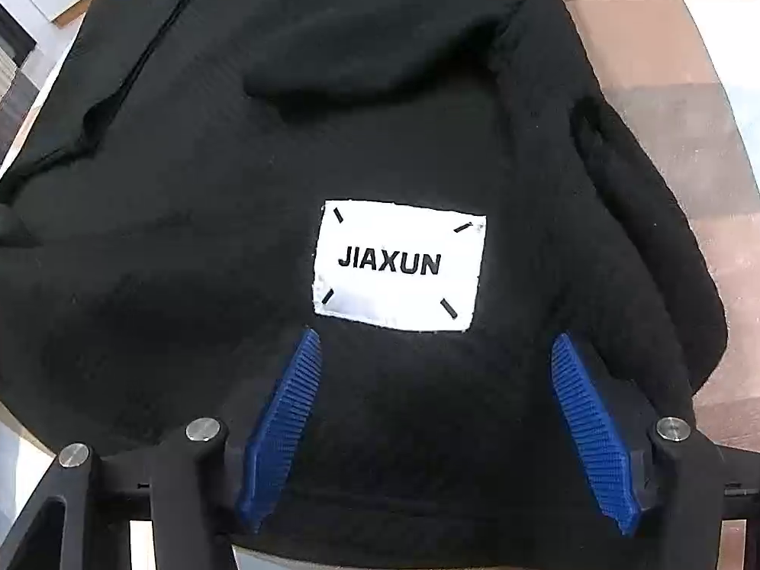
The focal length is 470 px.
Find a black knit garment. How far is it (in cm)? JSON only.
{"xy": [372, 41], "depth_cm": 22.6}
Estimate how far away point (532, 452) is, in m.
0.130
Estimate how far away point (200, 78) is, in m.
0.280
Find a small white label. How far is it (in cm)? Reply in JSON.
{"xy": [389, 265], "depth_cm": 17.0}
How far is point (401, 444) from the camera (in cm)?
14.3
